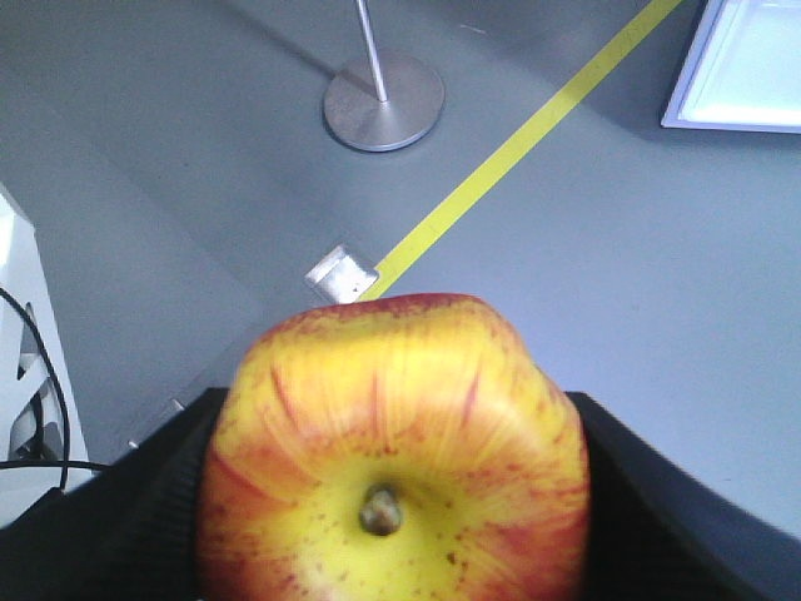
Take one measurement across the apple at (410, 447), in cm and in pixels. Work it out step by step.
Real size ≈ 6.1 cm
Edge pixels: (208, 447), (585, 447)
Size in pixels = 585 - 208 = 377 px
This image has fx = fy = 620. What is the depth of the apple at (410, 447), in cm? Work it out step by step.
Distance = focal length * real size / size in pixels = 620 * 6.1 / 377 = 10.0 cm
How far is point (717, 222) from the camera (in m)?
1.214
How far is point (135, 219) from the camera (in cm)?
139.6
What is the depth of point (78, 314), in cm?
130.3
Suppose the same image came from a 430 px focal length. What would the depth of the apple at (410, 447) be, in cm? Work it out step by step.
Distance = focal length * real size / size in pixels = 430 * 6.1 / 377 = 7.0 cm
